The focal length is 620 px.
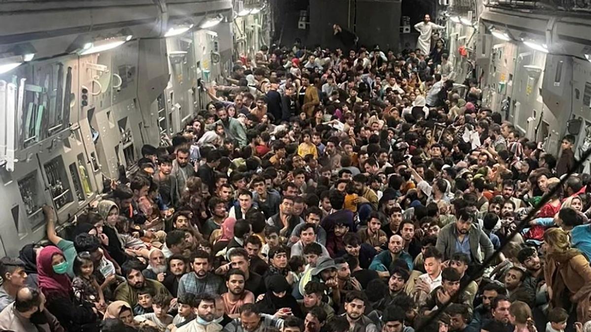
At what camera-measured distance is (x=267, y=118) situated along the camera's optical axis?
947 centimetres

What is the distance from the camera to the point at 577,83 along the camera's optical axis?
671cm

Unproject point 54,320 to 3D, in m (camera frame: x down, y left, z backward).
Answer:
(0.91, 1.42, -3.64)

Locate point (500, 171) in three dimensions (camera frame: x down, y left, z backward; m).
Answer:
(0.06, -2.10, -6.35)

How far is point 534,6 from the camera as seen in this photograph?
8.33 feet

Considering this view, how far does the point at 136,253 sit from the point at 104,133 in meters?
2.30

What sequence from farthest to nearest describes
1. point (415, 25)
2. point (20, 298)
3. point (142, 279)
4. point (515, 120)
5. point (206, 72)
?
point (415, 25), point (206, 72), point (515, 120), point (142, 279), point (20, 298)

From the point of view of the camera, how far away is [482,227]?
4938 millimetres

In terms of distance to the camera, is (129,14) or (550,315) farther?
(129,14)

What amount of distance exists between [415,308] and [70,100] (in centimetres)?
400

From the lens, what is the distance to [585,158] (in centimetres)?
117

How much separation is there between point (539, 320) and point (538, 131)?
4835 millimetres

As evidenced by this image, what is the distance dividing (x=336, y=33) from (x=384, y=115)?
958 cm

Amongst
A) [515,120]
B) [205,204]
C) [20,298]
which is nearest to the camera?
[20,298]

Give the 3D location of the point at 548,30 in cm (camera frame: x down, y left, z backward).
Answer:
(-140, -262, -639)

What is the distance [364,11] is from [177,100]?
1051 cm

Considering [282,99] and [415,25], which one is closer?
[282,99]

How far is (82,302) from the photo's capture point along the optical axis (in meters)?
3.96

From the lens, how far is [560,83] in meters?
6.99

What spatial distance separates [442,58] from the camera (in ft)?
51.2

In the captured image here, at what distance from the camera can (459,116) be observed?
973 cm

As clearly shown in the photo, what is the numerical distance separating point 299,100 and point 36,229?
647 centimetres

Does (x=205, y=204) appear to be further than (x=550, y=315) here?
Yes
